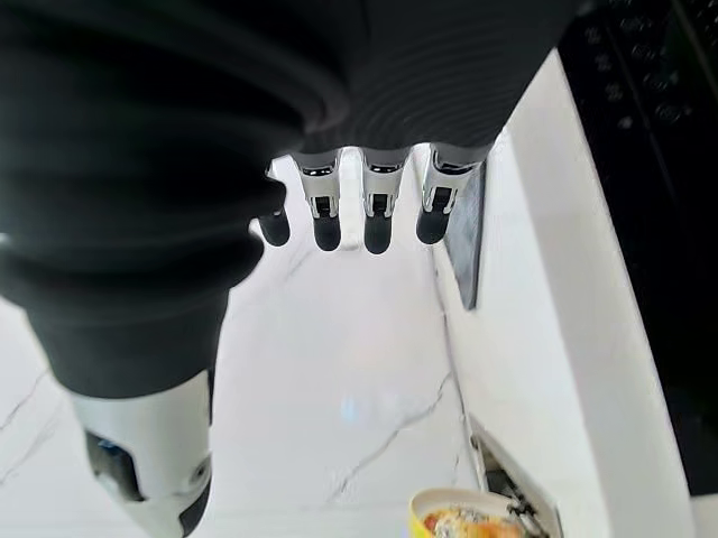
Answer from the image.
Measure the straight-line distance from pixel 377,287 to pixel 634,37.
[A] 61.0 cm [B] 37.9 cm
A
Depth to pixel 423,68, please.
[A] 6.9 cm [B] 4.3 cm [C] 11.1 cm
A
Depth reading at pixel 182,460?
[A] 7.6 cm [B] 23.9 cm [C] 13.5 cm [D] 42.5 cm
A
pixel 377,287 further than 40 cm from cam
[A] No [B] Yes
B
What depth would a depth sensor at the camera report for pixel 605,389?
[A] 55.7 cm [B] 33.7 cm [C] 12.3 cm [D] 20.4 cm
D
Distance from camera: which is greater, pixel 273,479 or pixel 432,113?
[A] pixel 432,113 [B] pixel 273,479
B
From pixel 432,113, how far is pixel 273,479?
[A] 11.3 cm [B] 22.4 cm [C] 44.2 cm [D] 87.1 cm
D
